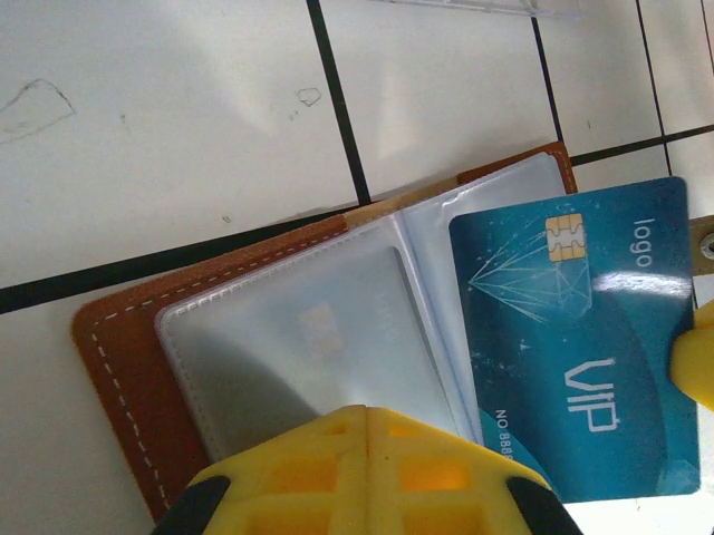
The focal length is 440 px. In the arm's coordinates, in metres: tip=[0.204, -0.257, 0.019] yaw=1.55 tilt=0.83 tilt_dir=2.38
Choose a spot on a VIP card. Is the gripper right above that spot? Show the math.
VIP card: at (579, 334)
Where the gripper would land: (333, 421)
Gap right in the picture ≈ 0.053 m
Gap up in the picture ≈ 0.019 m
Picture right, in the arm's axes = (cos(yaw), sin(yaw)) = (cos(1.55), sin(1.55)) = (0.021, 1.000)
Picture up, in the arm's axes = (-sin(yaw), cos(yaw)) = (-1.000, 0.021)
Move = gap right * picture right + gap up * picture up = 0.053 * (0.021, 1.000) + 0.019 * (-1.000, 0.021) = (-0.018, 0.053) m
Goal = tip + move = (0.204, -0.257) + (-0.018, 0.053) = (0.186, -0.204) m
Distance to move = sqrt((-0.018)^2 + 0.053^2) = 0.056 m
Lined up (within 0.02 m)? 0.056 >= 0.02, so no
